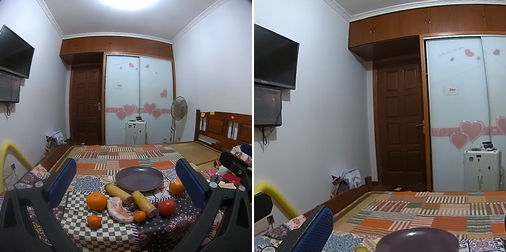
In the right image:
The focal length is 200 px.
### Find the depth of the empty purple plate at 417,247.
42 cm

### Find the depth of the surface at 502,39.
198 cm

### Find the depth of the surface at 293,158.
168 cm

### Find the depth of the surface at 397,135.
307 cm

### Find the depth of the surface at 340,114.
251 cm

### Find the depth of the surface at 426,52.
236 cm

